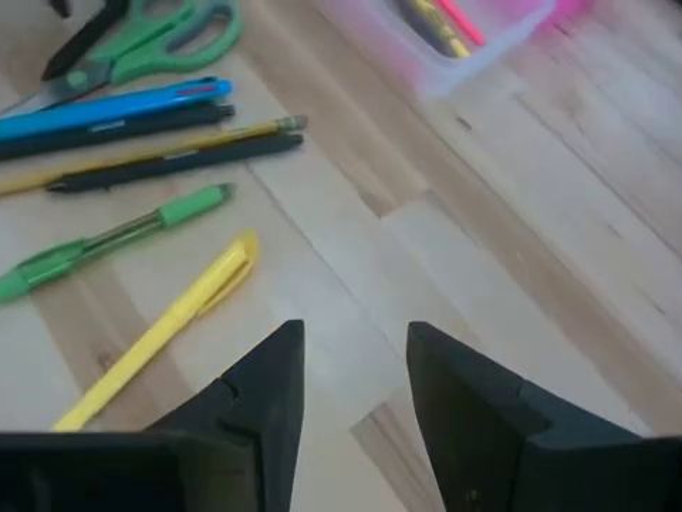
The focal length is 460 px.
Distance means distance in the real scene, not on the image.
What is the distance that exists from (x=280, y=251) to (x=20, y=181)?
0.141m

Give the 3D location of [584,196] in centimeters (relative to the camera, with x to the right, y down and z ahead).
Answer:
(16.3, -3.9, 31.7)

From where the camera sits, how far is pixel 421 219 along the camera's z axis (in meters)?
0.280

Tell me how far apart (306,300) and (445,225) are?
10.0 centimetres

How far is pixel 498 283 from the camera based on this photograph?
0.272 m

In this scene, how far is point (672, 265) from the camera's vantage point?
307mm

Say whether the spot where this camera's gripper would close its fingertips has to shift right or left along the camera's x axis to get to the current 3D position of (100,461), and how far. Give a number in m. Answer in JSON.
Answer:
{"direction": "left", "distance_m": 0.022}

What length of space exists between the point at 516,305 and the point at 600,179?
0.416ft

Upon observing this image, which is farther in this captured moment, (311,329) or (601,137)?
(601,137)

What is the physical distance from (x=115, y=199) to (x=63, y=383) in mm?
98

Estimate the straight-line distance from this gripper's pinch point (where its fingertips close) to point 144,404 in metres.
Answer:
0.140

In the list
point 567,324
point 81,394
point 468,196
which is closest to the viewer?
point 81,394

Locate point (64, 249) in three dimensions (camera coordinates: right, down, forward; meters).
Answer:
(-0.136, -0.003, 0.217)

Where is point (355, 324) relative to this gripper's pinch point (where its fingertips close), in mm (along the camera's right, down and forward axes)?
(4, 16, 132)

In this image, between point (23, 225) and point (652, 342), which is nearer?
point (23, 225)

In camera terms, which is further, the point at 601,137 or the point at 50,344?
the point at 601,137

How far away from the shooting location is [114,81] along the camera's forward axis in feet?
0.895

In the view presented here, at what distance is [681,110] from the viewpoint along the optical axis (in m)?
0.381

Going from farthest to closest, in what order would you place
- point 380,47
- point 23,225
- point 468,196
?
point 380,47, point 468,196, point 23,225

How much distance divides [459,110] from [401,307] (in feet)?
0.520

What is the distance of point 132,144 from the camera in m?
0.260

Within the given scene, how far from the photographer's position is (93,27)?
0.929 feet

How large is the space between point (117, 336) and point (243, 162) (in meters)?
0.120

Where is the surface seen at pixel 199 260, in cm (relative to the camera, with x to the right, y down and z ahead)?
(-7.4, 0.3, 23.8)

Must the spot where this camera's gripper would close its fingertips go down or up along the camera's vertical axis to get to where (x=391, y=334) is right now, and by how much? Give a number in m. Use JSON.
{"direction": "down", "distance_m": 0.022}

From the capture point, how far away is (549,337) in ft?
0.865

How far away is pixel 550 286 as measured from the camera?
279 mm
